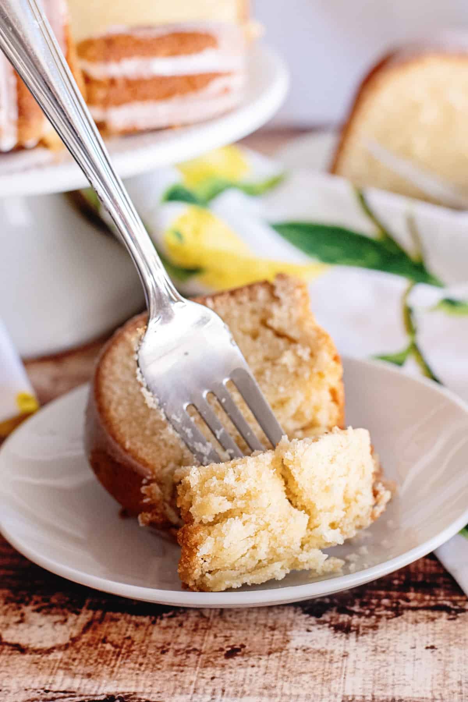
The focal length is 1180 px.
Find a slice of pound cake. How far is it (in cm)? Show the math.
Location: (272, 364)
Edges: (91, 463), (321, 328)
Apparent size = √((321 − 91)² + (463 − 328)²) = 267 px
Actual size ≈ 8.0 cm
Depth = focal length × actual size ÷ apparent size = 1180 × 8.0 ÷ 267 = 35.4 cm
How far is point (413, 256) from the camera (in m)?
0.471
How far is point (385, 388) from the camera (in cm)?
37.7
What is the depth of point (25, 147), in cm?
41.7
